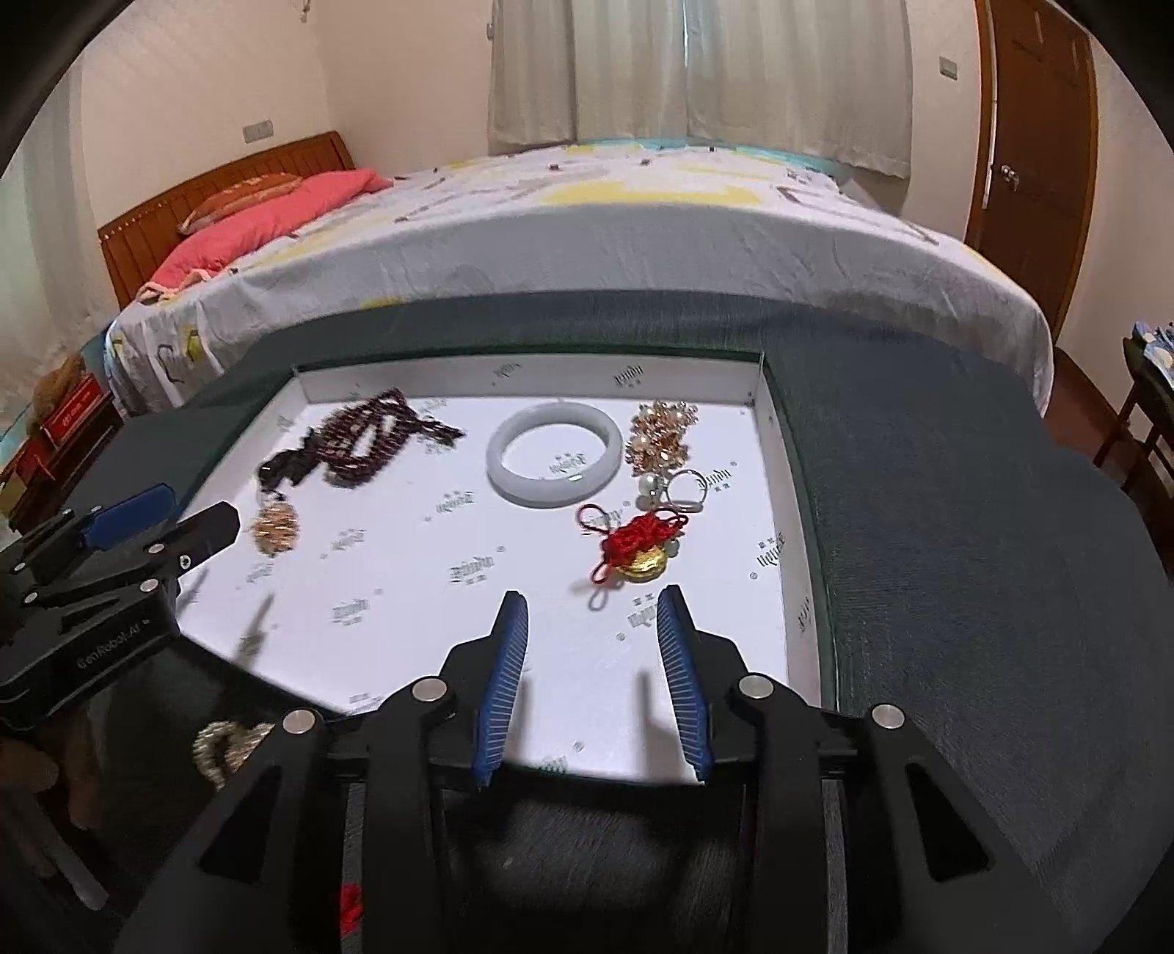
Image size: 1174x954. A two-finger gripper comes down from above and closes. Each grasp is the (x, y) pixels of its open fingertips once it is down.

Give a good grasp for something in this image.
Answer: [[592, 827], [596, 751]]

